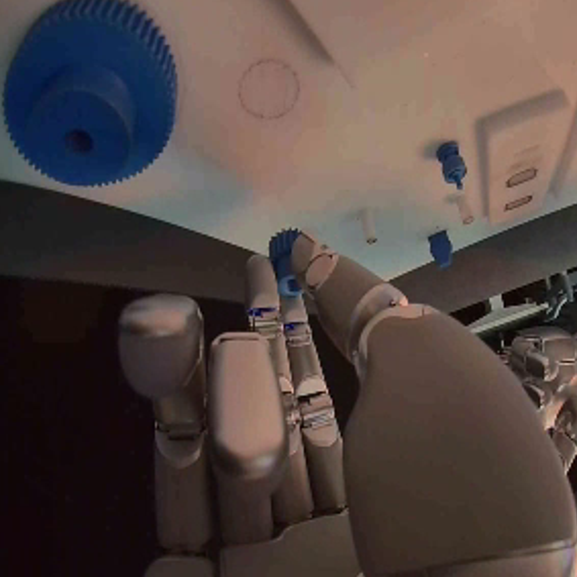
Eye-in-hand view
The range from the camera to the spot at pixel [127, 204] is 13.7 cm.
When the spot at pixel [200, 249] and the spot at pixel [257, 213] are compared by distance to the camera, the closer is the spot at pixel [257, 213].
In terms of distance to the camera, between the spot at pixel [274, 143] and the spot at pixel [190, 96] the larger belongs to the spot at pixel [274, 143].
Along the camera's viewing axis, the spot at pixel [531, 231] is 24.0 cm out.
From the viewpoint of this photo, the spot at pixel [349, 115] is 11.7 cm away.
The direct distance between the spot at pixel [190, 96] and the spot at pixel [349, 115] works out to 6.7 cm.
